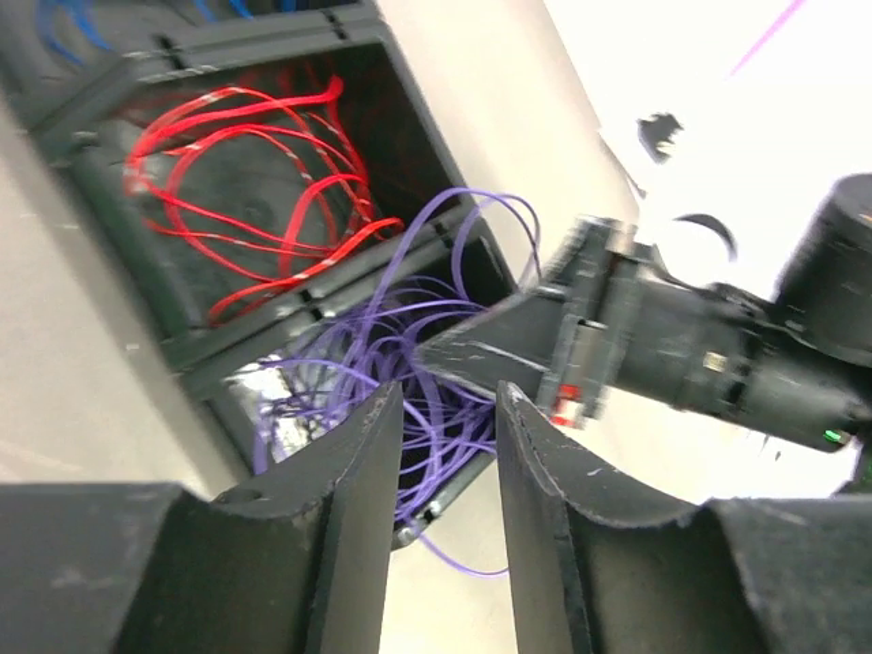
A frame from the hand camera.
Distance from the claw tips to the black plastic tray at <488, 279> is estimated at 18 cm.
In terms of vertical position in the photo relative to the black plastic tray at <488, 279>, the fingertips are further down.
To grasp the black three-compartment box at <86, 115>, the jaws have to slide left.
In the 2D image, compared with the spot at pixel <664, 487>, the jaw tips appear higher.
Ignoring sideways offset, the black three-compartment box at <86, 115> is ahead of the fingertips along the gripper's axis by 13 cm.
